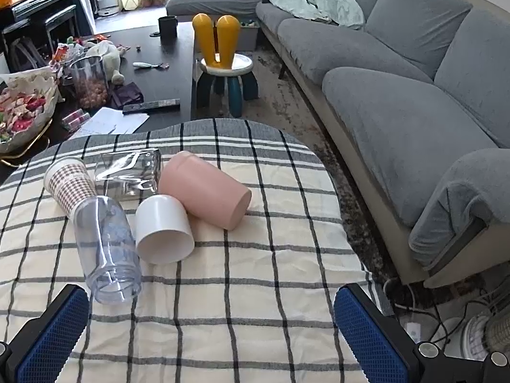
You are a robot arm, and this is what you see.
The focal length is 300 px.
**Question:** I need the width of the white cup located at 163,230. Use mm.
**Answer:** 62mm

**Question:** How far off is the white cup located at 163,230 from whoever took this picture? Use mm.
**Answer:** 317mm

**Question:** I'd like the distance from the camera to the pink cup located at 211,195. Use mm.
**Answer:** 356mm

